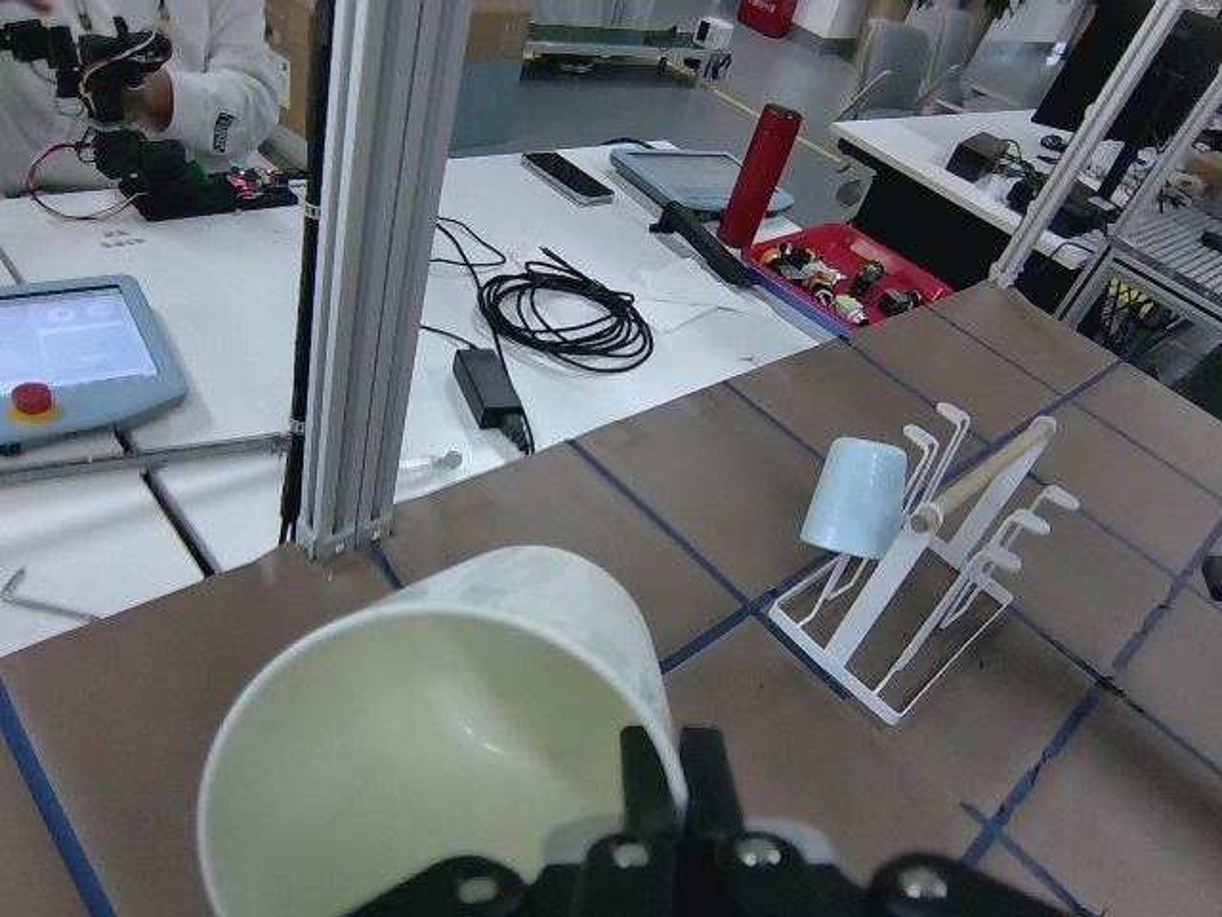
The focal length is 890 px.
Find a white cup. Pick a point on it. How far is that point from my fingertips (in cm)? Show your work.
Where the fingertips would meet: pixel (684, 779), depth: about 16.0 cm
White cup: pixel (854, 516), depth: about 66.5 cm
Forward = object depth - fingertip depth = 66.5 - 16.0 = 50.5 cm
Right of the fingertips: about 16.7 cm
Down from the fingertips: about -1.7 cm
Distance = sqrt(forward^2 + right^2 + down^2) = sqrt(50.5^2 + 16.7^2 + (-1.7)^2) = 53.2 cm
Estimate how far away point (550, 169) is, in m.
1.477
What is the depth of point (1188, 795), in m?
0.718
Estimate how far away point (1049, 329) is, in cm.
137.5
